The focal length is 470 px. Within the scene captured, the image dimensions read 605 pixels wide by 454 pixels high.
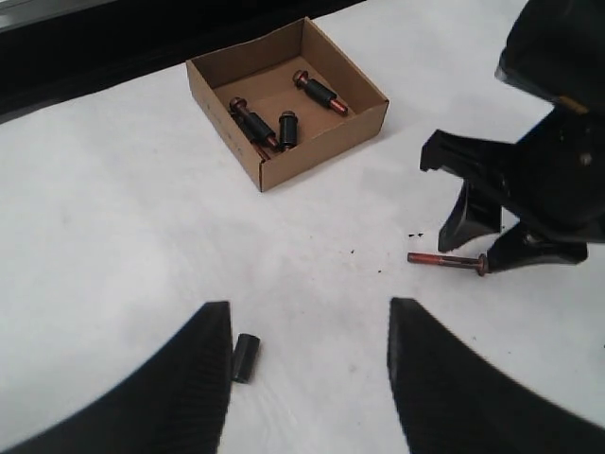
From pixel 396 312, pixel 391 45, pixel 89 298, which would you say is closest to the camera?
pixel 396 312

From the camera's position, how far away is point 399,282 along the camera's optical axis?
0.412 meters

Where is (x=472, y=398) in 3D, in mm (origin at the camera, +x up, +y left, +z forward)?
(-30, -26, 73)

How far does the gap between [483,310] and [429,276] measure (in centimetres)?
5.2

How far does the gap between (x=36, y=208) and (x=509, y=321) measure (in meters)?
0.429

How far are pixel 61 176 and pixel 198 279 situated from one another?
0.172 m

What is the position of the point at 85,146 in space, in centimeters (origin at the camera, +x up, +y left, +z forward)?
(6.1, 21.6, 46.6)

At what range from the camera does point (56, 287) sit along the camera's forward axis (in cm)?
39.0

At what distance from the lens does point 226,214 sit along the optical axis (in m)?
0.437

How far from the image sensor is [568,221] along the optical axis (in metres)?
0.266

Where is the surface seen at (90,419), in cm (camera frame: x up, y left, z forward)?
(-3.1, 3.1, 6.9)

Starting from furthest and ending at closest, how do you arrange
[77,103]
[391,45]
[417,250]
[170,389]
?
[391,45], [77,103], [417,250], [170,389]

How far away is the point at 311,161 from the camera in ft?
1.503

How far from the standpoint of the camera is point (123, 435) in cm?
6.4

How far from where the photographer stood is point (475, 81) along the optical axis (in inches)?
21.74

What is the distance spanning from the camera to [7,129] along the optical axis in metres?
0.471

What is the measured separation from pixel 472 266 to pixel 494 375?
35.9 cm

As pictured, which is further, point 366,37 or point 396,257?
point 366,37

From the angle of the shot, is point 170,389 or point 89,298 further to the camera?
point 89,298

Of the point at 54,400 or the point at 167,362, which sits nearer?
the point at 167,362

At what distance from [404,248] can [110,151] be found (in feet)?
0.987

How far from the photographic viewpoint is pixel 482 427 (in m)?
0.065

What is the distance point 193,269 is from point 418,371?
0.335 meters
